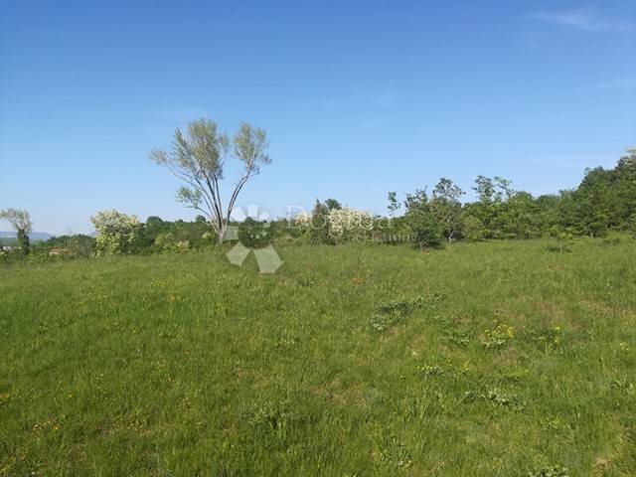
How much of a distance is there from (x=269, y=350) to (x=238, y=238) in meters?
18.1

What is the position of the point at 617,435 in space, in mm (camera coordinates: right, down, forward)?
(3623, 2385, 4754)

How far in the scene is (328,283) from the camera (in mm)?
13500

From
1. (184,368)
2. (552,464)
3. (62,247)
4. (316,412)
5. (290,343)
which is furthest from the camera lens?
(62,247)

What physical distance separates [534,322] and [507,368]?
2430 mm

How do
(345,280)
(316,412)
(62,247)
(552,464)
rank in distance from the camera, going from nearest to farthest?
(552,464), (316,412), (345,280), (62,247)

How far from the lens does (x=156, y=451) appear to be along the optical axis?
473cm

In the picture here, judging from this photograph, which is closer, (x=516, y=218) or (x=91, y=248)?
(x=516, y=218)

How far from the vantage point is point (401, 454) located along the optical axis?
15.3 feet

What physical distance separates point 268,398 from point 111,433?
209 cm

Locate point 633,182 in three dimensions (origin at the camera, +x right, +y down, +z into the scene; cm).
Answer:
(2774, -494, 3456)

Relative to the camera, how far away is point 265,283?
12.5 metres

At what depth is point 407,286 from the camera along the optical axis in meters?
12.7

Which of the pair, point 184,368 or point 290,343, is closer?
point 184,368

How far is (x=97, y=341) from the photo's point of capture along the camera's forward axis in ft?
25.0

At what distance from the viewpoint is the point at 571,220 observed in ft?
96.4

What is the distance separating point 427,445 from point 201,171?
4186cm

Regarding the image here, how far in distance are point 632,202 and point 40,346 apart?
1392 inches

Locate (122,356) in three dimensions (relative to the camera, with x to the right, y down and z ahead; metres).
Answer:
(-3.53, 2.13, 7.11)

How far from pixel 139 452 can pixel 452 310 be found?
7621mm

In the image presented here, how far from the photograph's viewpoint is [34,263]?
25672mm

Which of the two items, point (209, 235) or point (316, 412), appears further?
point (209, 235)

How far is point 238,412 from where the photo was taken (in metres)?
5.51
